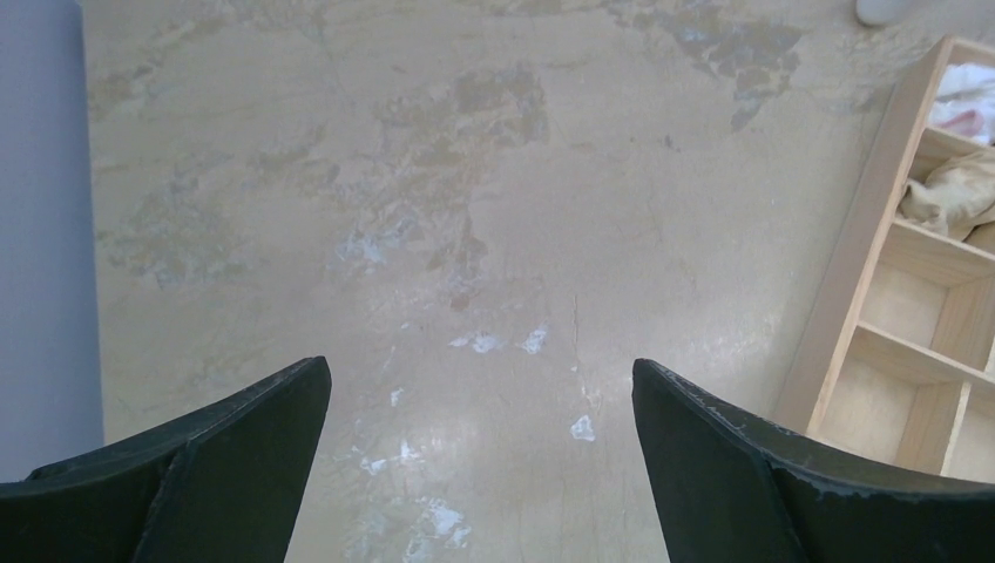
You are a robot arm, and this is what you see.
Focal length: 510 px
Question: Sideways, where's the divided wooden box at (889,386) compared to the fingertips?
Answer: right: 0.271 metres

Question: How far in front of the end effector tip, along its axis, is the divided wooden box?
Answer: 0.096 metres

